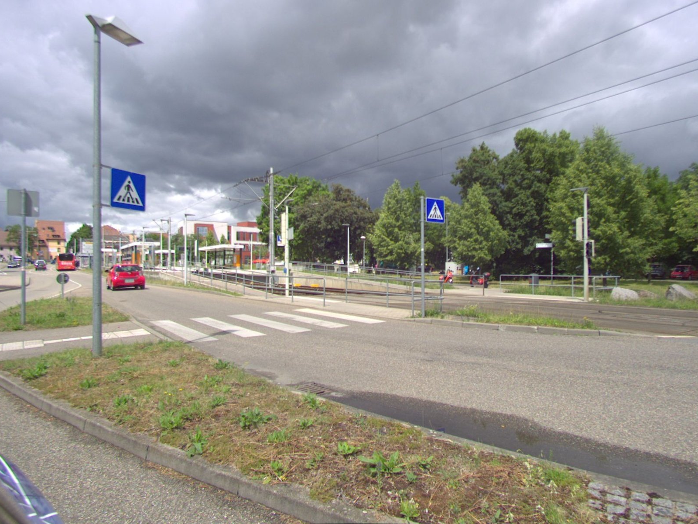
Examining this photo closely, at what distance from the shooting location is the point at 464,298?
19.7 metres

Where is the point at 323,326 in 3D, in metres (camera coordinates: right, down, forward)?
(-0.59, 1.47, 10.24)

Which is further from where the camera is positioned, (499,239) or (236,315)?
(499,239)

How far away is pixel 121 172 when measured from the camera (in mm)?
6725

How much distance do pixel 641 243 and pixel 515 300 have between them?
10131mm

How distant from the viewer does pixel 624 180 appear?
80.9ft

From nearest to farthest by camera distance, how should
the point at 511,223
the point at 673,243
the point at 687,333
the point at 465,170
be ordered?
the point at 687,333 < the point at 673,243 < the point at 511,223 < the point at 465,170

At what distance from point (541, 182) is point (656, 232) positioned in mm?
11984

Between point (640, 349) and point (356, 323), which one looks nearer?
point (640, 349)

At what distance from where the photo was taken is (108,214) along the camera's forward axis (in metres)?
6.53

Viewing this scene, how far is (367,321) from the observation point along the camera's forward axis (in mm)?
10978

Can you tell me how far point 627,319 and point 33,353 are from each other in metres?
12.9

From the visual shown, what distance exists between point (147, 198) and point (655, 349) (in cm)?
837

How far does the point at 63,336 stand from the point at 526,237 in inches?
1332

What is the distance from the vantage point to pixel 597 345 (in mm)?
7367

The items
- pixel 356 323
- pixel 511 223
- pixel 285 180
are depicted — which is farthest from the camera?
pixel 285 180

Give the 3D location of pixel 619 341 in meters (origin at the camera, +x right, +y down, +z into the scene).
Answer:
(4.78, 1.37, 7.58)

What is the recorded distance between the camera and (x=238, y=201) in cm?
2901

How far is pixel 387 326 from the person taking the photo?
1019 cm

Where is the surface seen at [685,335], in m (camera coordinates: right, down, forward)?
(6.41, 1.35, 8.15)

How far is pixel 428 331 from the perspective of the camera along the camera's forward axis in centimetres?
928

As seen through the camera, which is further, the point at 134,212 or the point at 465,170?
the point at 465,170

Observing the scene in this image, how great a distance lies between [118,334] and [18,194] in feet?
13.6
